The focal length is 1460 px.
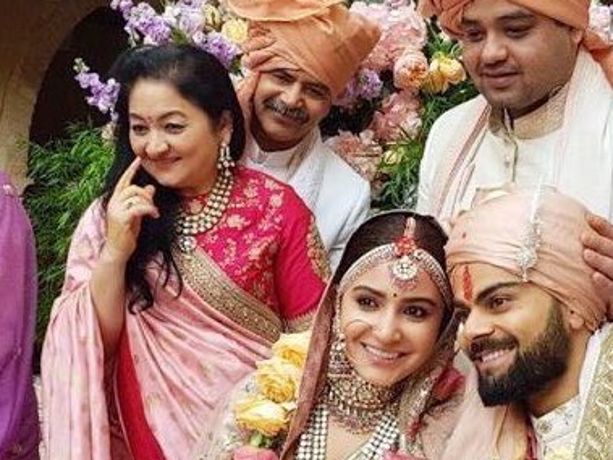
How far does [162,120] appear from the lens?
3120 mm

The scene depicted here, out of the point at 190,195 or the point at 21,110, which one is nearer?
the point at 190,195

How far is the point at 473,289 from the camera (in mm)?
2587

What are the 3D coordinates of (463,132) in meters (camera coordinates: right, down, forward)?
(0.34, -0.21, 3.26)

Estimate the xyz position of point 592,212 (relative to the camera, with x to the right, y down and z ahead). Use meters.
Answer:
(0.53, -0.03, 2.79)

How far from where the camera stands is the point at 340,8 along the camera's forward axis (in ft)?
11.2

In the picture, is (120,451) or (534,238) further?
(120,451)

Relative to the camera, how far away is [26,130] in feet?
29.2

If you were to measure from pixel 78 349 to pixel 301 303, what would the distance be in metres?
0.49

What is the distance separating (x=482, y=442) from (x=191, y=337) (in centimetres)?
77

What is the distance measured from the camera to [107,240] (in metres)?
3.13

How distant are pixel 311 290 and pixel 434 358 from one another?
0.43 meters

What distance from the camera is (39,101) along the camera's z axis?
11016 mm

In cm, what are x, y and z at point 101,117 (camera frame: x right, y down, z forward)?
(-144, -79, 1024)

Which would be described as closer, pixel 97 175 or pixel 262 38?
pixel 262 38

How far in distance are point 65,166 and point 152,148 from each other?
7.68 feet

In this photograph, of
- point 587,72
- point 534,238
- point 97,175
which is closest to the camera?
point 534,238

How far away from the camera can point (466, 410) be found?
2693 millimetres

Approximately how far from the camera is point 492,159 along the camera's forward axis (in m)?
3.16

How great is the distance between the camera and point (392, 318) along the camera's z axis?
2756mm

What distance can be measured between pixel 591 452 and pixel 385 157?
4.67 ft

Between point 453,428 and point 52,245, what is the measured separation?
2.77 meters

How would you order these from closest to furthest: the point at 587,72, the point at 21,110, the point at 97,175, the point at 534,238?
1. the point at 534,238
2. the point at 587,72
3. the point at 97,175
4. the point at 21,110
